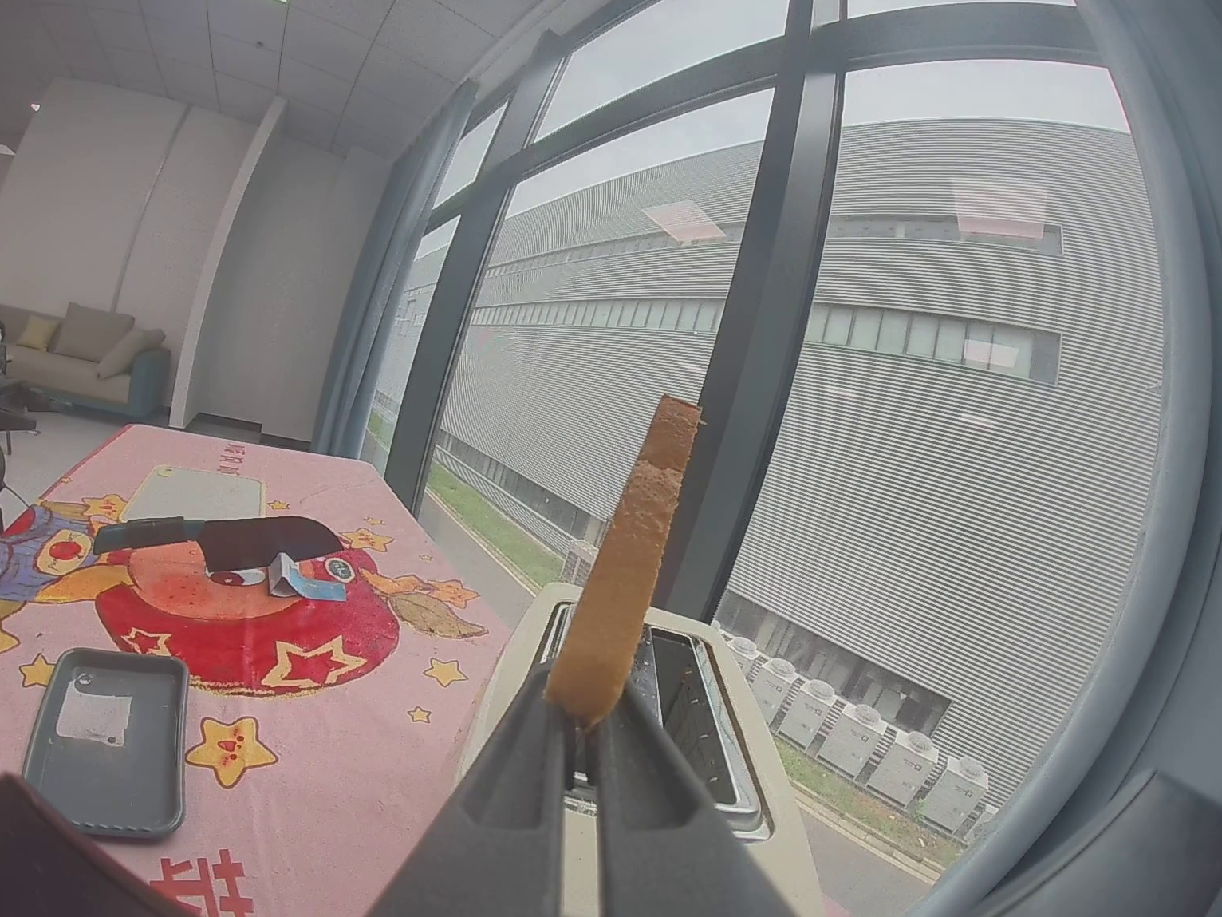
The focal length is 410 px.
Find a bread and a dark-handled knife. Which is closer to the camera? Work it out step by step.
Bread: at (592, 669), depth ≈ 6.9 cm
Dark-handled knife: at (230, 542), depth ≈ 36.2 cm
Comparison: 6.9 < 36.2
Closer: bread
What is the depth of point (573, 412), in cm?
110.2
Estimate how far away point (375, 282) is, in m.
2.123
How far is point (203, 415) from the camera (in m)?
2.748
